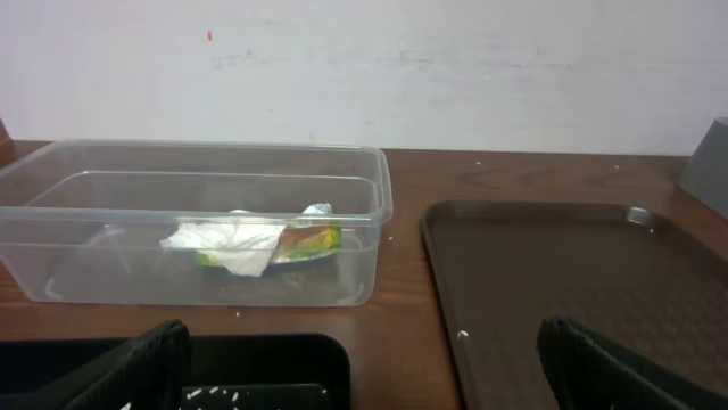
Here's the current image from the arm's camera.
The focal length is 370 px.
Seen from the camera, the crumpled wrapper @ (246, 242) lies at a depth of twenty-seven centimetres.
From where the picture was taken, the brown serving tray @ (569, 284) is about thirty-five centimetres away.
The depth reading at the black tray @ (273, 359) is twenty-five centimetres.
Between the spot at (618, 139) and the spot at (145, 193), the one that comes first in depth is the spot at (145, 193).
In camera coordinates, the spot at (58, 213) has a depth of twenty-five centimetres.
